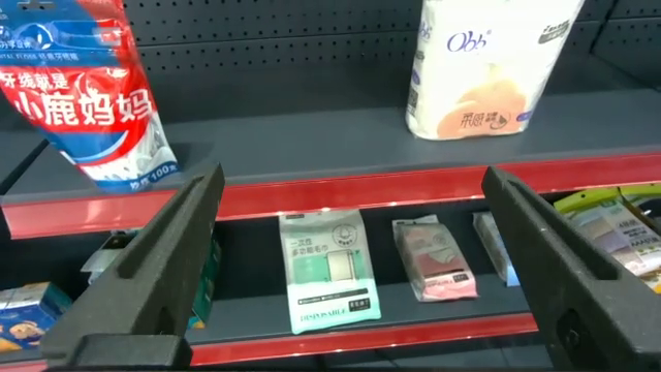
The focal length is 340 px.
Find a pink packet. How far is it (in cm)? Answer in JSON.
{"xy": [434, 257], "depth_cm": 73.2}
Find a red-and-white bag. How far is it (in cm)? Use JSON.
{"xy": [89, 98], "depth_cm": 32.2}
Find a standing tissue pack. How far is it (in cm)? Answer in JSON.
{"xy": [485, 67], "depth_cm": 36.3}
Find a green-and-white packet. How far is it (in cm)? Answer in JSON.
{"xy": [329, 266], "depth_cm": 69.3}
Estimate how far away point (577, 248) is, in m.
0.087
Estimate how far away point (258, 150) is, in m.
0.433
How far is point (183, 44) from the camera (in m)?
0.577
